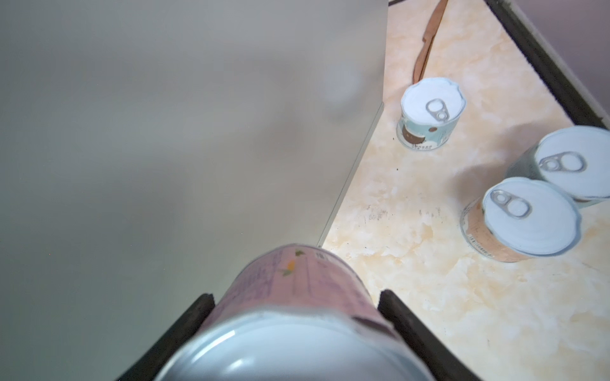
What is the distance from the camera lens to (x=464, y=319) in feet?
0.79

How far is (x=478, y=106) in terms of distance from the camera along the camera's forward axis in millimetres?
322

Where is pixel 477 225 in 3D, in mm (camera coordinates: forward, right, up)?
(232, 198, -46)

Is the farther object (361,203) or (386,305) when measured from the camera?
(361,203)

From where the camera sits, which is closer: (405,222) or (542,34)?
(405,222)

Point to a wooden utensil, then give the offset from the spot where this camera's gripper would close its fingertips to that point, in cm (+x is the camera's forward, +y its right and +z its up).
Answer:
(429, 40), offset (29.4, 24.4, 29.0)

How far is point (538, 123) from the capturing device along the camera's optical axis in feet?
0.95

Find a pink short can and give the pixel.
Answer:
(290, 277)

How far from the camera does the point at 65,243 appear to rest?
7.7 centimetres

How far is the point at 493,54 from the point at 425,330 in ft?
1.50

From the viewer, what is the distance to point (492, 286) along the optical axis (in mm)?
245

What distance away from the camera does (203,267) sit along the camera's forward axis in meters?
0.14

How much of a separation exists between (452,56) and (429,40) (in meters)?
0.05

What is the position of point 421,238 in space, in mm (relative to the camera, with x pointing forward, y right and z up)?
(284, 166, -72)

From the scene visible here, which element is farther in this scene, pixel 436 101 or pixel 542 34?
pixel 542 34

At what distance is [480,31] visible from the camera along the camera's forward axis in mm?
365

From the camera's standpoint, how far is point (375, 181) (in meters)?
0.33

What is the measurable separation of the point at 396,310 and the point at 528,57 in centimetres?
47.9

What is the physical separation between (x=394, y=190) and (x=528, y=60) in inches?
11.08
